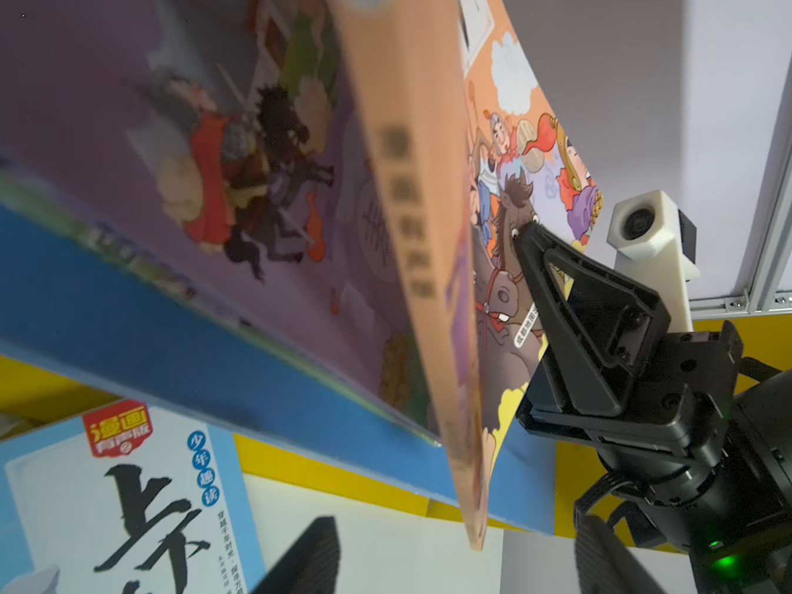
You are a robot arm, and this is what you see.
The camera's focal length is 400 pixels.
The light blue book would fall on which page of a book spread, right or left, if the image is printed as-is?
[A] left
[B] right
[A] left
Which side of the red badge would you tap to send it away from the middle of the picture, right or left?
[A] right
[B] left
[A] right
